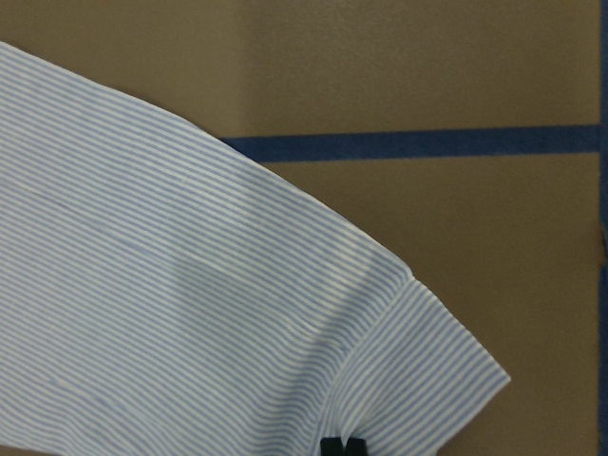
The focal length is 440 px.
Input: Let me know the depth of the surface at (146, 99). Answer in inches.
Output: 6.7 inches
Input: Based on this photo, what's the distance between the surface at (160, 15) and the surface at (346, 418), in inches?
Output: 6.5 inches
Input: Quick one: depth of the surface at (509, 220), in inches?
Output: 6.3 inches
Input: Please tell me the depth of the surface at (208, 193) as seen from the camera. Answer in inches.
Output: 6.6 inches
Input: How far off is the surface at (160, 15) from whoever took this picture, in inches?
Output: 6.6 inches
